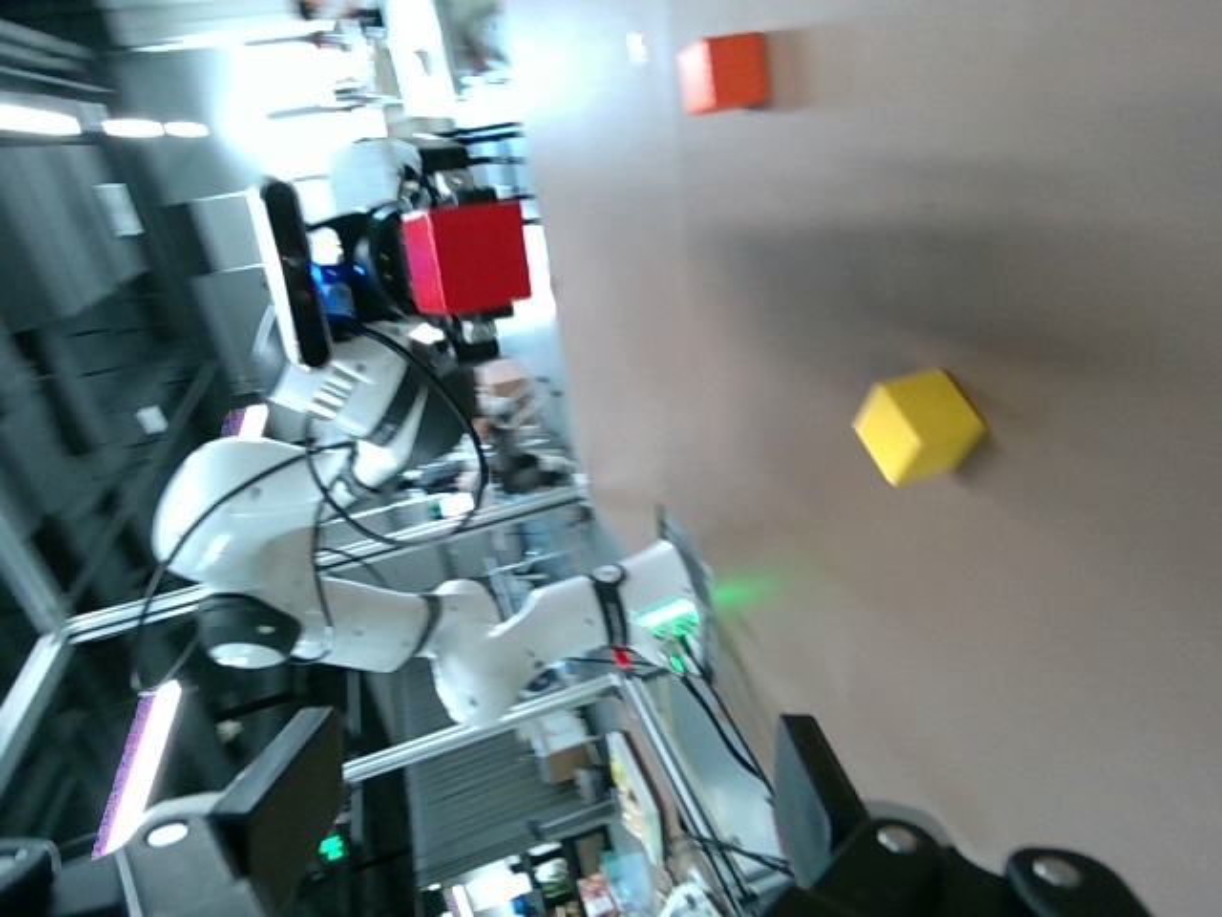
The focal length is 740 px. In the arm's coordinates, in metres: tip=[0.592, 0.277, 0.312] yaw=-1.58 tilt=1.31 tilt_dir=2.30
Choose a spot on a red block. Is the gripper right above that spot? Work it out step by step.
Red block: pixel (485, 276)
Going straight down, the gripper lands: right of the image
Offset right in the image ≈ -0.299 m
Offset up in the image ≈ -0.077 m
Image right, in the arm's axes = (cos(yaw), sin(yaw)) = (cos(-1.58), sin(-1.58)) = (-0.009, -1.000)
Image up, in the arm's axes = (-sin(yaw), cos(yaw)) = (1.000, -0.009)
Move = offset right × image right + offset up × image up = -0.299 × (-0.009, -1.000) + (-0.077) × (1.000, -0.009) = (-0.074, 0.300) m
Target = tip + move = (0.592, 0.277) + (-0.074, 0.300) = (0.518, 0.577) m
Distance to move = √((-0.074)² + 0.300²) = 0.309 m
Lined up (within 0.02 m)? 0.309 ≥ 0.02, so no
